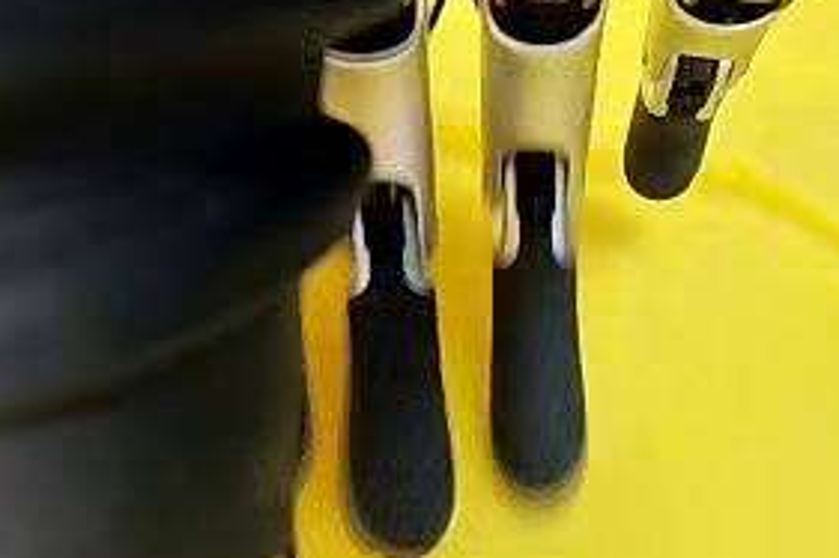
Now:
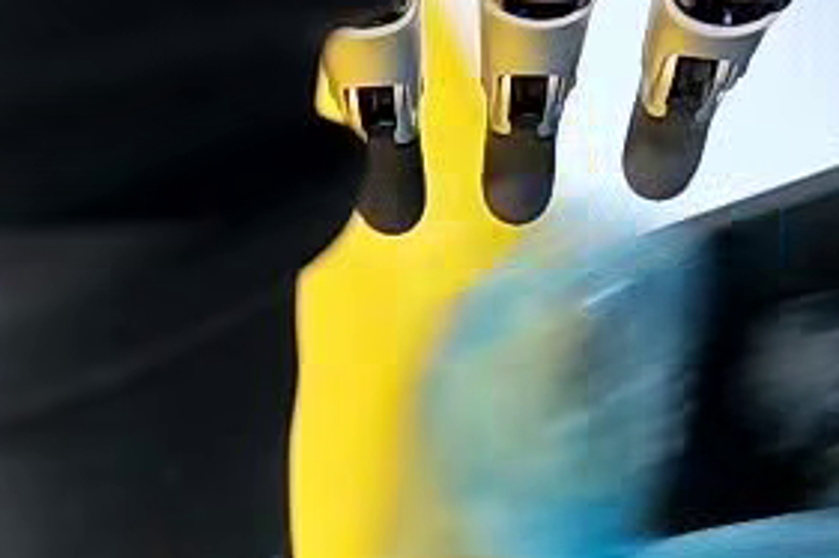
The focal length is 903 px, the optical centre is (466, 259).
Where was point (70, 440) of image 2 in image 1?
on the gripper
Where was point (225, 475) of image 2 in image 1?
on the gripper
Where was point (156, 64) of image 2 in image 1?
on the gripper
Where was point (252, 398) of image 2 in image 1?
on the gripper
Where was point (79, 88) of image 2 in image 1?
on the gripper
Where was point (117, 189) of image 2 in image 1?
on the gripper
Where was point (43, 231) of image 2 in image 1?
on the gripper
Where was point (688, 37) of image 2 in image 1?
on the gripper
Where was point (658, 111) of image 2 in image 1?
on the gripper
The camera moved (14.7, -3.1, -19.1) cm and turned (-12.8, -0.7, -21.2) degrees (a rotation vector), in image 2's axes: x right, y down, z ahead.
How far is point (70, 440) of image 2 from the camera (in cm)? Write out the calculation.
Match in image 1: it moves with the camera, so can't triangulate
Depth by eye ≈ 6.0 cm
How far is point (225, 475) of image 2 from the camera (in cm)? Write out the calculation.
Match in image 1: it moves with the camera, so can't triangulate
Depth by eye ≈ 7.0 cm
